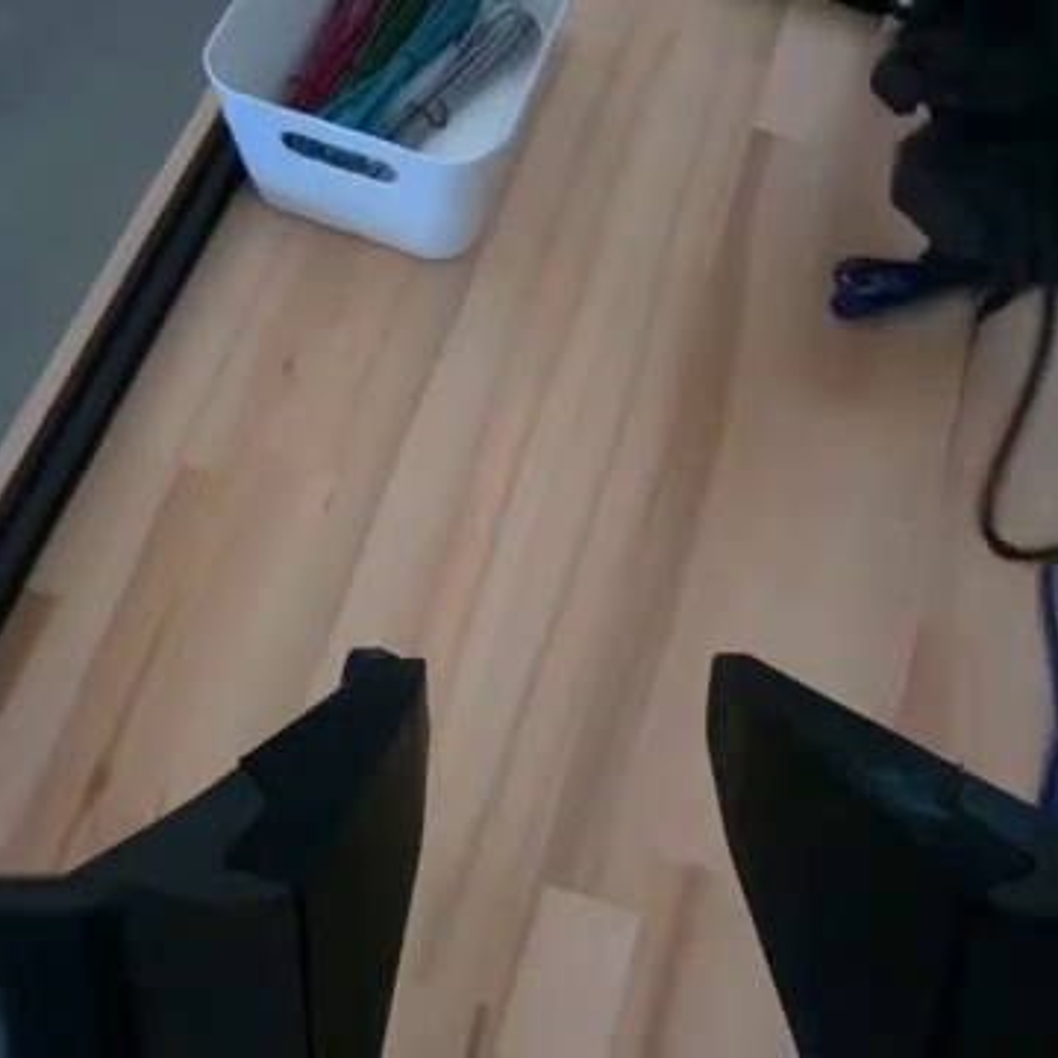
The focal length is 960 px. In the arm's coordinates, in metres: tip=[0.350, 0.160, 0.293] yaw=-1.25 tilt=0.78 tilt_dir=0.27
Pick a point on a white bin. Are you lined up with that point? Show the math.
White bin: at (418, 207)
Where the gripper would land if it went straight down: (491, 894)
Offset right in the picture ≈ -0.038 m
Offset up in the picture ≈ 0.298 m
Picture right, in the arm's axes = (cos(yaw), sin(yaw)) = (cos(-1.25), sin(-1.25)) = (0.315, -0.949)
Picture up, in the arm's axes = (-sin(yaw), cos(yaw)) = (0.949, 0.315)
Move = offset right × picture right + offset up × picture up = -0.038 × (0.315, -0.949) + 0.298 × (0.949, 0.315) = (0.271, 0.130) m
New position = tip + move = (0.350, 0.160) + (0.271, 0.130) = (0.621, 0.290) m
Length of the move = √(0.271² + 0.130²) = 0.301 m
Lined up (within 0.02 m)? 0.301 ≥ 0.02, so no
